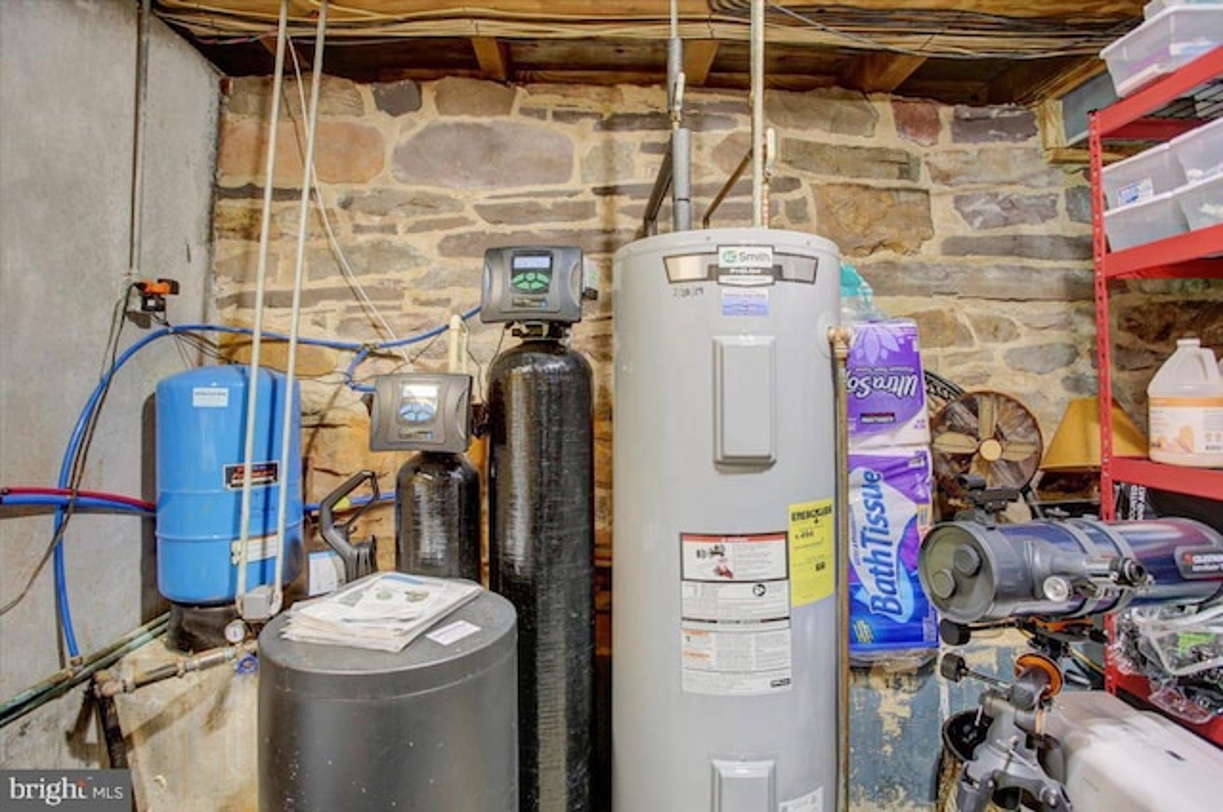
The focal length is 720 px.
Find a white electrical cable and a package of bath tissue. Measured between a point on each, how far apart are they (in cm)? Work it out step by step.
White electrical cable: pixel (331, 232), depth ≈ 206.8 cm
Package of bath tissue: pixel (885, 386), depth ≈ 175.0 cm
Gap in the image plane ≈ 153.7 cm
Depth gap = 206.8 - 175.0 = 31.8 cm
Total distance = √(gap in the image plane² + depth gap²) = √(153.7² + 31.8²) = 157.0 cm
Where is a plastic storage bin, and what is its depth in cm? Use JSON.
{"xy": [1145, 222], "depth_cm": 164.5}
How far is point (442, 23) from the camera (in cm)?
179.5
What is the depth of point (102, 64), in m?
1.668
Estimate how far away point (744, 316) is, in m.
1.435
